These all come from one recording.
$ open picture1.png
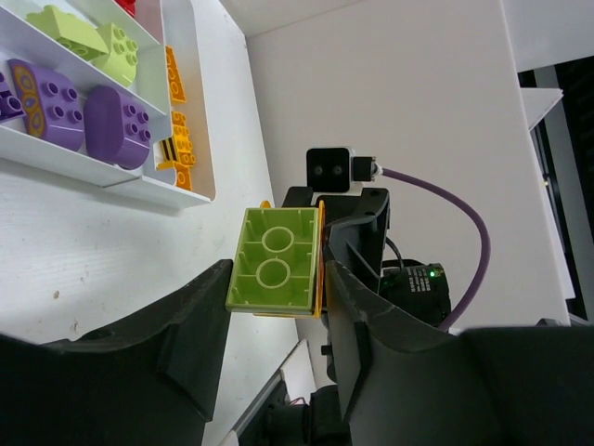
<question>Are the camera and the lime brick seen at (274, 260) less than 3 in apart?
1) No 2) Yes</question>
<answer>1</answer>
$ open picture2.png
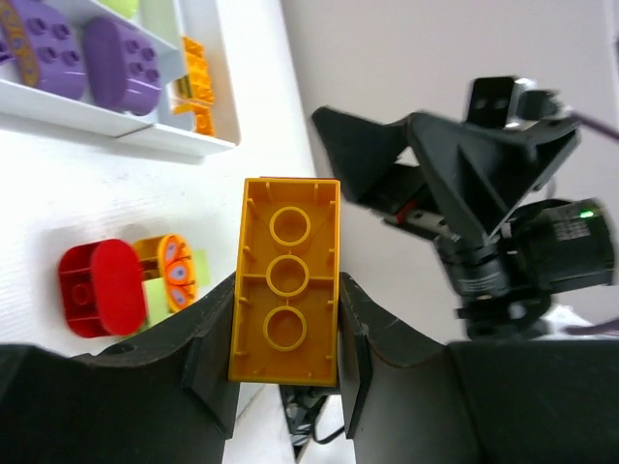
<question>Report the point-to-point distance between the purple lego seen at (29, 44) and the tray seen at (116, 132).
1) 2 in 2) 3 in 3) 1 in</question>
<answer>2</answer>
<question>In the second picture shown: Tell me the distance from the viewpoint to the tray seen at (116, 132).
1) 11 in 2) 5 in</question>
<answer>1</answer>
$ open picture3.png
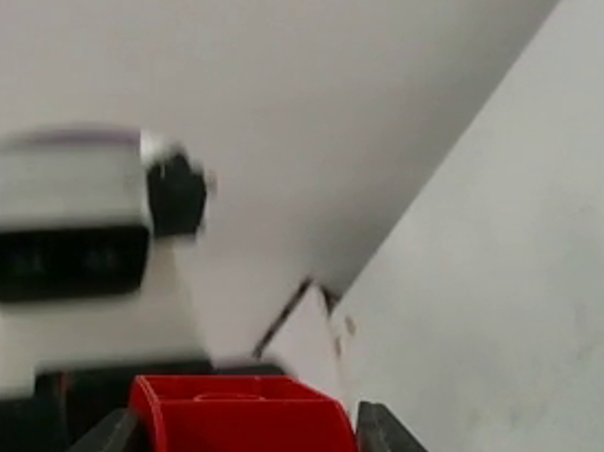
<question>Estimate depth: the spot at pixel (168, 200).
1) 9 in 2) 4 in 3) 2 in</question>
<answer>1</answer>
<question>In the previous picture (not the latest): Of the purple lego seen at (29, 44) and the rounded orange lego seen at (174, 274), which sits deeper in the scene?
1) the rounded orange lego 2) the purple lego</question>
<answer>1</answer>
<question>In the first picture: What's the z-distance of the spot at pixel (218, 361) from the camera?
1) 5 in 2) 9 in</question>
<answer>1</answer>
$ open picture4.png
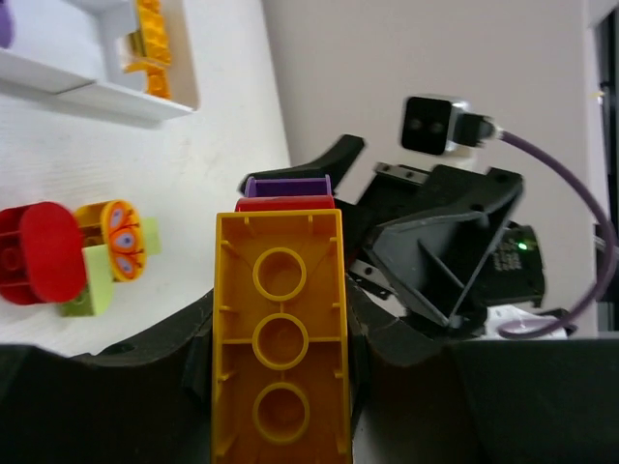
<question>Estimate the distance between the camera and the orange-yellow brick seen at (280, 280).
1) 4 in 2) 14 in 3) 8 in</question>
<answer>1</answer>
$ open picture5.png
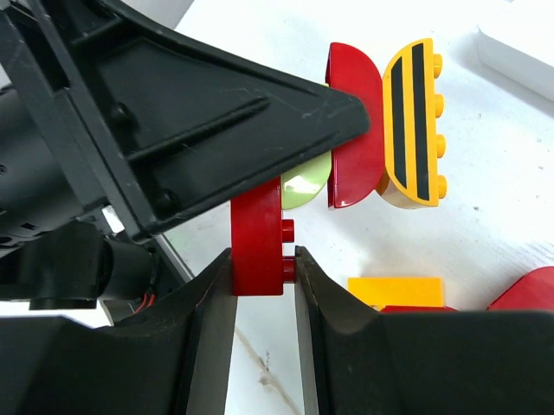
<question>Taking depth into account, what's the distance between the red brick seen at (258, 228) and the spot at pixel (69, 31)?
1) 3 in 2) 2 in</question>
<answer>1</answer>
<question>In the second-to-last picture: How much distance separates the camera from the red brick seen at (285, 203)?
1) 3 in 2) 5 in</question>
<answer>2</answer>
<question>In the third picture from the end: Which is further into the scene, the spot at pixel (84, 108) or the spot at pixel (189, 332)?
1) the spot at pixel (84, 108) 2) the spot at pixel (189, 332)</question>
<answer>1</answer>
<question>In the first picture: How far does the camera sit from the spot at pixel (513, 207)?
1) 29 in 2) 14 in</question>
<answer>1</answer>
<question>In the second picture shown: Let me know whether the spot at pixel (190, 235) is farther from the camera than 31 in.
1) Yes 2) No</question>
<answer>2</answer>
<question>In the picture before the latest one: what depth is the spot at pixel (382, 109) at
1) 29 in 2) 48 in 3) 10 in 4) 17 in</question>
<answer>1</answer>
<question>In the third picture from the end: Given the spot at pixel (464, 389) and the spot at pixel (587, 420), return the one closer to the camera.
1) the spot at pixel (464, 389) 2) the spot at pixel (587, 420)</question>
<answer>2</answer>
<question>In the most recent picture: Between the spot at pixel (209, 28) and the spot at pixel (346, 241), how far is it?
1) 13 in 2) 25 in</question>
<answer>1</answer>
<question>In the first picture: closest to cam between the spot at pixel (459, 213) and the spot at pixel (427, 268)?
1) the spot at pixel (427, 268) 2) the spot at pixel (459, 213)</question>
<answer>1</answer>
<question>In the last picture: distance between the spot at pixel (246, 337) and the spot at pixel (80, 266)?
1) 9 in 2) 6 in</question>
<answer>2</answer>
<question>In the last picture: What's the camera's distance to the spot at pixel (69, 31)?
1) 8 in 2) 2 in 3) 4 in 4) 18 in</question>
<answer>3</answer>
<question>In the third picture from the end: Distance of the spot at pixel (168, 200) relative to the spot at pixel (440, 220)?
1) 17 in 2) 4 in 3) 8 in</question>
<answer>1</answer>
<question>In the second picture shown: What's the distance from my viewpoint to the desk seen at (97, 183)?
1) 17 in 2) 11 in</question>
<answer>2</answer>
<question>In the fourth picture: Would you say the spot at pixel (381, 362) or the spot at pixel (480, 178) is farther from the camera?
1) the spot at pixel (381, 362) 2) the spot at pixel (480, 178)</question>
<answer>2</answer>
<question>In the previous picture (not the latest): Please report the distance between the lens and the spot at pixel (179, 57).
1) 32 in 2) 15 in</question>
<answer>2</answer>
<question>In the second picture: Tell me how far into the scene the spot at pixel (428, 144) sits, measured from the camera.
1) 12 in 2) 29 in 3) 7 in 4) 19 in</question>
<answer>3</answer>
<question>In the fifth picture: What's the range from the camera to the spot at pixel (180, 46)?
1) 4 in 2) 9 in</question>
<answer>1</answer>
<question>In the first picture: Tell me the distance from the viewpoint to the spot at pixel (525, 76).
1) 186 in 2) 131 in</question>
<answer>2</answer>
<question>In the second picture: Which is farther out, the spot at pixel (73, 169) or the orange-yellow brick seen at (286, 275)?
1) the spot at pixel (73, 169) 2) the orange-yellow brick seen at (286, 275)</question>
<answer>1</answer>
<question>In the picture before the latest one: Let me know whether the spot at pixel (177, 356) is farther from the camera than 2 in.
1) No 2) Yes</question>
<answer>2</answer>
